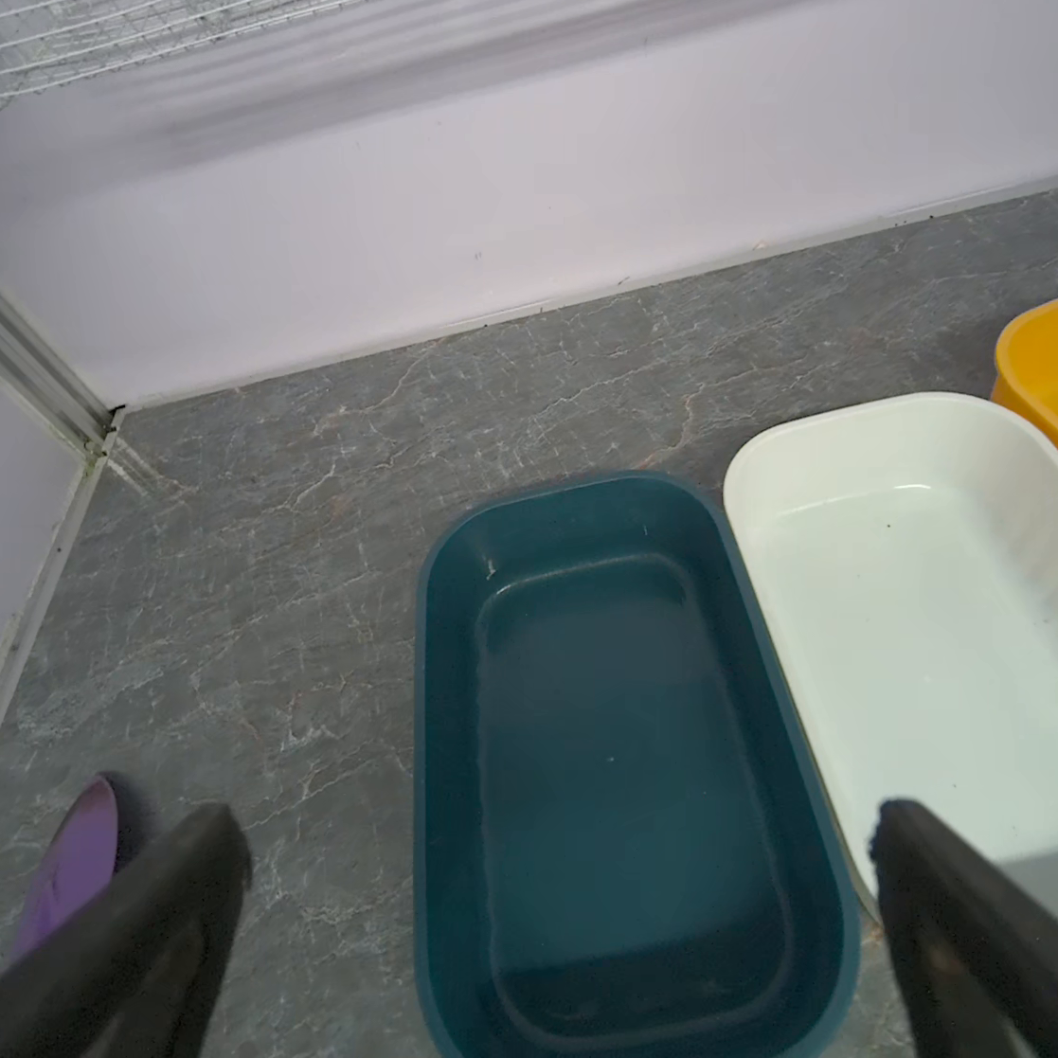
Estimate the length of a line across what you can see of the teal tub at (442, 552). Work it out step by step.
Physical size ~ 16.8 cm
Opposite edges: (414, 764), (815, 764)
Size in the image = 815 - 414 = 401 px
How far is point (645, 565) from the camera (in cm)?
38.9
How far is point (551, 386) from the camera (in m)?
0.507
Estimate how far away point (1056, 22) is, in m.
0.489
